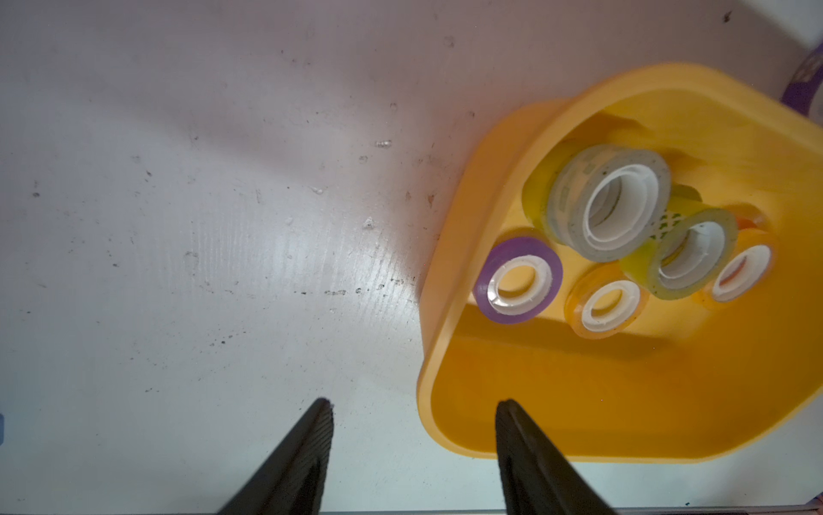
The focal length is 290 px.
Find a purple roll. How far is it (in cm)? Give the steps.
Position in the image: (524, 251)
Endpoints: (499, 322), (539, 239)
Apparent span = sqrt((539 - 499)^2 + (322 - 239)^2) = 92 px
True span ≈ 5.4 cm
Depth = focal length * true span / apparent span = 290 * 5.4 / 92 = 17.0 cm
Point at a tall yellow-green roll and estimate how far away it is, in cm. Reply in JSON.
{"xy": [678, 260], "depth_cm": 15.6}
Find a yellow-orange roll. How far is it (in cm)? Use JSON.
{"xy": [593, 322], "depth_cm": 19.8}
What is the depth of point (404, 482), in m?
0.266
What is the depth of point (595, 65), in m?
0.133
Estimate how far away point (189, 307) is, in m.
0.156
